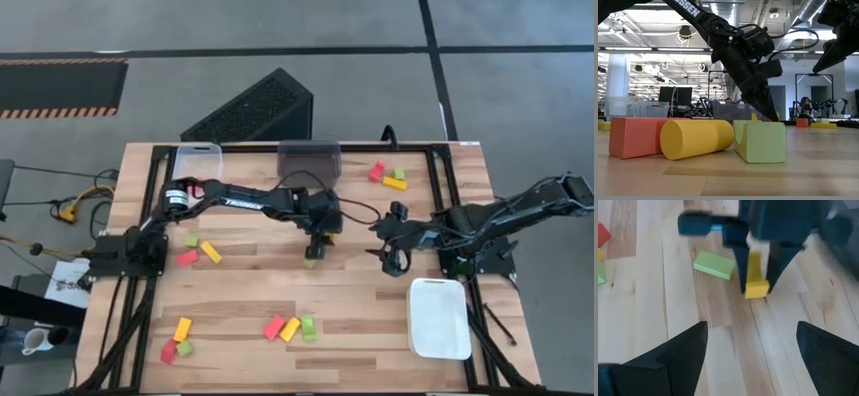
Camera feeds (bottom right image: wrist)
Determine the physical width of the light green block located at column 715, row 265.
~3.4 cm.
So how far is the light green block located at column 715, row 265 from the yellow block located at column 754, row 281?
~7.2 cm.
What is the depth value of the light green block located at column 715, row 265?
~27.3 cm.
